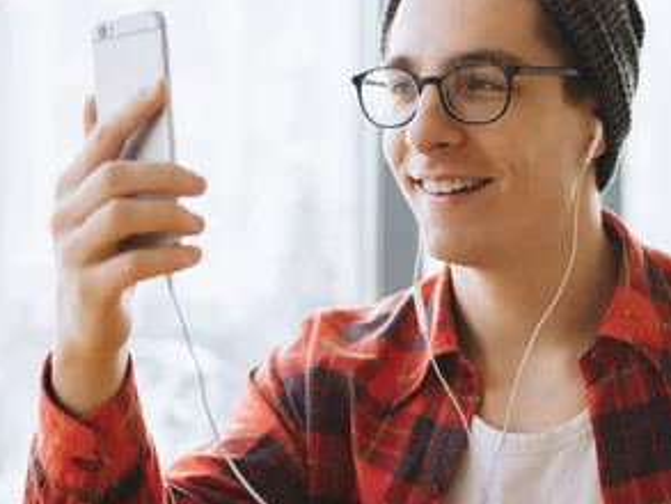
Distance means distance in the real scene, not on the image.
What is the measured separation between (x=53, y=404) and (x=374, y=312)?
501 millimetres

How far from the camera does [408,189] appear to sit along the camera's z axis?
1.24 meters

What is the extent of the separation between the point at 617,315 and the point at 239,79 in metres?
1.38

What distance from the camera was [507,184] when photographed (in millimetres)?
1176

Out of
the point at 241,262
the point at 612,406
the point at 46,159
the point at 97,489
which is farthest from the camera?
the point at 241,262

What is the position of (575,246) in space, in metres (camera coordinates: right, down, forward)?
(0.25, -0.01, 1.26)

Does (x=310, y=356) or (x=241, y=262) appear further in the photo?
(x=241, y=262)

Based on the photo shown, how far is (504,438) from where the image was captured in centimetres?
117

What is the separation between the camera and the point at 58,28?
6.17ft

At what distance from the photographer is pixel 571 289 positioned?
1.27 metres

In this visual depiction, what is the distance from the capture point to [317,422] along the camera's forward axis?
125cm

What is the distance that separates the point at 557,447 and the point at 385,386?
20 centimetres

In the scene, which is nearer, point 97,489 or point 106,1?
point 97,489

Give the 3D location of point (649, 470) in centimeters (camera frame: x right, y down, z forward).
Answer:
(30, 21, 111)

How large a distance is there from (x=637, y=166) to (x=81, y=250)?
3639mm

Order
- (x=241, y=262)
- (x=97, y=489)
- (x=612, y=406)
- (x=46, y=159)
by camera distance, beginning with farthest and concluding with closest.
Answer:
(x=241, y=262), (x=46, y=159), (x=612, y=406), (x=97, y=489)

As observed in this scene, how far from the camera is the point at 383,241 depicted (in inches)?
98.9

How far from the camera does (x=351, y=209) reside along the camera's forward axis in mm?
2613

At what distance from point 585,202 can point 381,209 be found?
1.25m

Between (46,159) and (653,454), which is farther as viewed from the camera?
(46,159)

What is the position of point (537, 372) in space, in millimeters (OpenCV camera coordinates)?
(209, 125, 1236)

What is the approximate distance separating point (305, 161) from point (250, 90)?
0.20 m

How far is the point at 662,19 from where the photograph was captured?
15.1 feet
